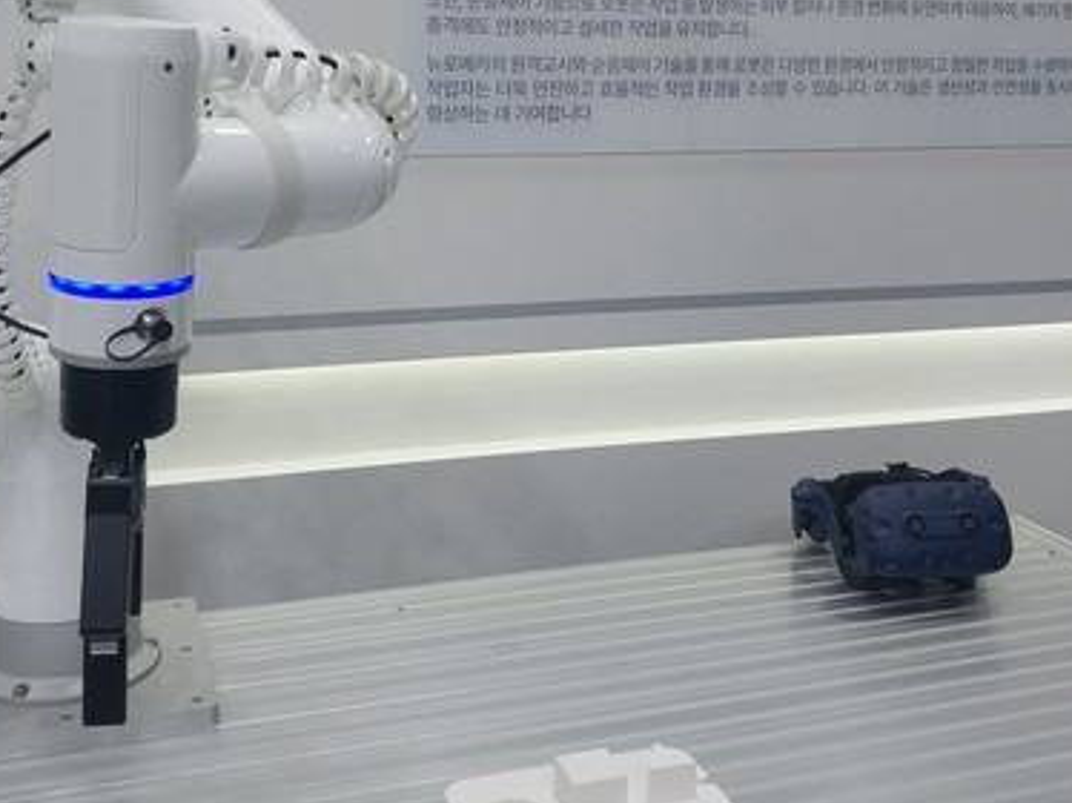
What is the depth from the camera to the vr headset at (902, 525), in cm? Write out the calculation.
Opposite edges: (792, 528), (1012, 528)
Actual size across the line of sight ≈ 28.8 cm
Apparent size = 1012 − 792 = 220 px
Focal length ≈ 1290 px
Depth = focal length × actual size ÷ apparent size = 1290 × 28.8 ÷ 220 = 168.9 cm
